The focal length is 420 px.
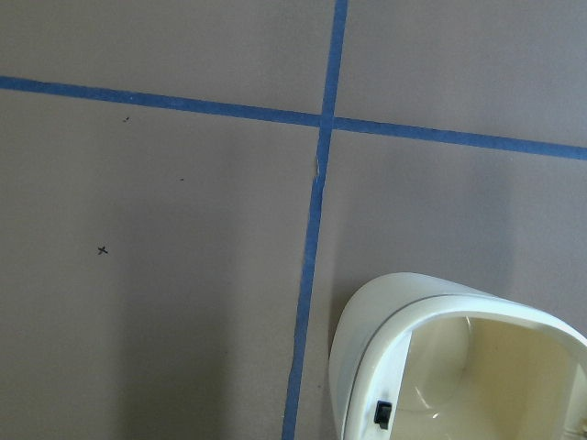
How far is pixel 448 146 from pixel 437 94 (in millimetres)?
42

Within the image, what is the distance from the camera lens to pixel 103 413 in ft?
1.117

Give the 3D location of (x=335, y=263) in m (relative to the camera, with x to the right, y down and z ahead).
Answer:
(0.033, 0.037, 0.344)

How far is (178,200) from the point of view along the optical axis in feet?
1.112

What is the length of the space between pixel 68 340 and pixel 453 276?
31.5 centimetres

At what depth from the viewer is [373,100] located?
34.2 centimetres

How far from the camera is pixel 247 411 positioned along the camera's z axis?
344mm

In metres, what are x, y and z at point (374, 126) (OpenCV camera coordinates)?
(0.064, -0.075, 0.342)

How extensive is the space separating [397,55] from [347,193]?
11.9 cm

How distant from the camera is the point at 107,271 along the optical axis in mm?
339

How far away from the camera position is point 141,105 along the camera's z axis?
0.337 metres

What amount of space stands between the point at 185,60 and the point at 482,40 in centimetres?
24.0

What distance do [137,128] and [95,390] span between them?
0.213 meters

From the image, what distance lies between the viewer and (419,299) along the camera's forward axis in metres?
0.222

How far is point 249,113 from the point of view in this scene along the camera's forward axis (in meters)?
0.339

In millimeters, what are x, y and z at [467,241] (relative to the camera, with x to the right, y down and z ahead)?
(141, 19, 347)

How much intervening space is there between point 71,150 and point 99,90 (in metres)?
0.053

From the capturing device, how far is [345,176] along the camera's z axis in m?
0.343
